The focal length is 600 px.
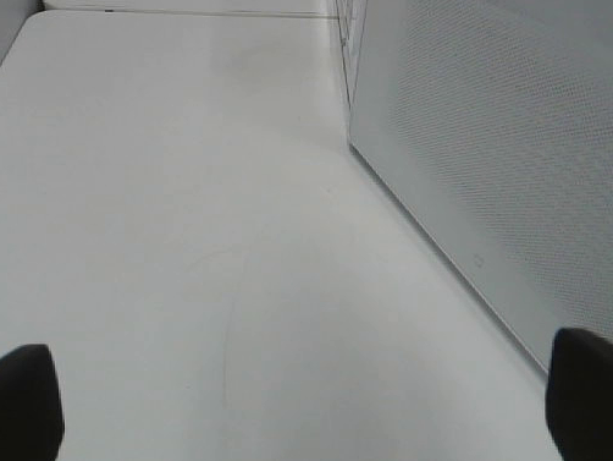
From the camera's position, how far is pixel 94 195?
49.4 cm

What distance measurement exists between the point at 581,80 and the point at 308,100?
0.33 meters

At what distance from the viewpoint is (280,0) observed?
72.4 cm

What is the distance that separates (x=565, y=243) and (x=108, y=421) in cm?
28.6

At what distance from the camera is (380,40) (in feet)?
1.45

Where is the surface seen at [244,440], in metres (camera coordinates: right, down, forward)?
(-0.037, 0.125, 0.362)

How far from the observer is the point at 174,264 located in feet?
1.47

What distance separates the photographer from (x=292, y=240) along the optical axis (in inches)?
18.52

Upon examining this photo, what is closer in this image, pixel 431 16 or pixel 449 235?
pixel 431 16

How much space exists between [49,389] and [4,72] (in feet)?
1.90

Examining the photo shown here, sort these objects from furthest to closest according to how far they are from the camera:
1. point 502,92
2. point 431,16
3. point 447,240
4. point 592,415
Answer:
point 447,240 → point 431,16 → point 502,92 → point 592,415

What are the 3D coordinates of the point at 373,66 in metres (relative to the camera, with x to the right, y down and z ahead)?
(0.051, -0.126, 0.463)

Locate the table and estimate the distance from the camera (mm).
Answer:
(177,256), 454 mm

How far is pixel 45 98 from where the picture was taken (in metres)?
0.58

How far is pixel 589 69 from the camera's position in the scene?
28.7 centimetres

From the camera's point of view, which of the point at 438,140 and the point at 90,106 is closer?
the point at 438,140

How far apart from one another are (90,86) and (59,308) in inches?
10.50

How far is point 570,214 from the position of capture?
0.33m
